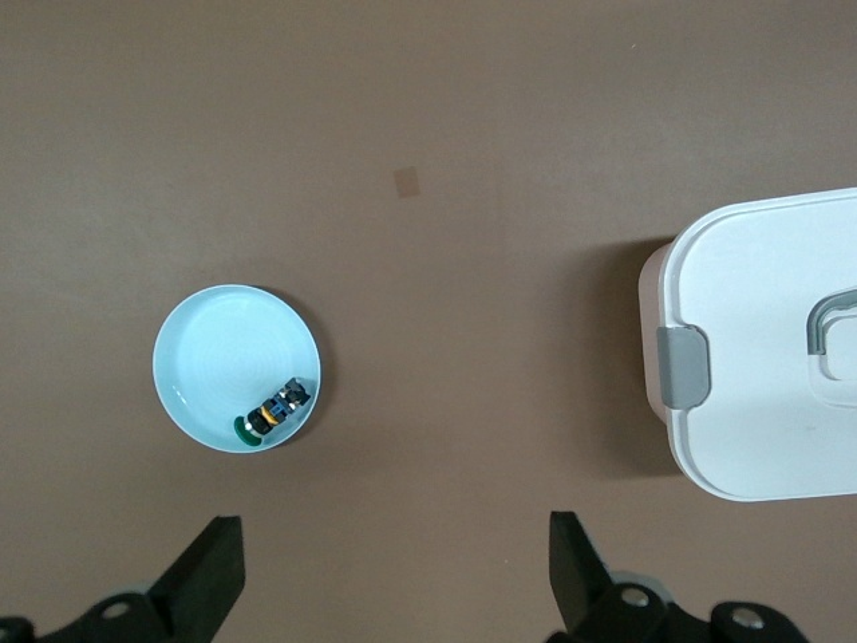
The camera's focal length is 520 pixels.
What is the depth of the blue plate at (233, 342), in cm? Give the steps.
Actual size ≈ 18.5 cm
Edge pixels: (153, 369), (320, 369)
Size in the image = 320 - 153 = 167 px
Distance = focal length * actual size / size in the image = 520 * 18.5 / 167 = 57.6 cm
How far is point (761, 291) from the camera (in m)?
0.398
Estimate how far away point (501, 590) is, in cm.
59.0
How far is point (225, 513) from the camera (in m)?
0.598
